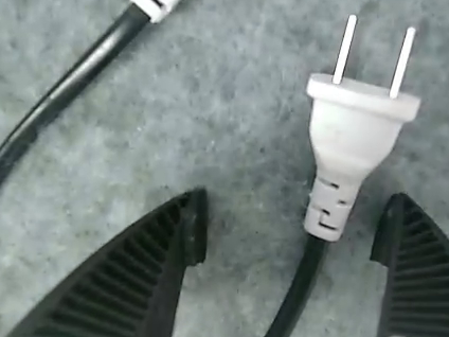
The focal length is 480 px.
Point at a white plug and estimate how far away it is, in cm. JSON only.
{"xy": [358, 118], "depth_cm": 11.4}
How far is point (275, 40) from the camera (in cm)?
11.8
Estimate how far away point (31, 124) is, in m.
0.11
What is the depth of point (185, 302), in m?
0.12
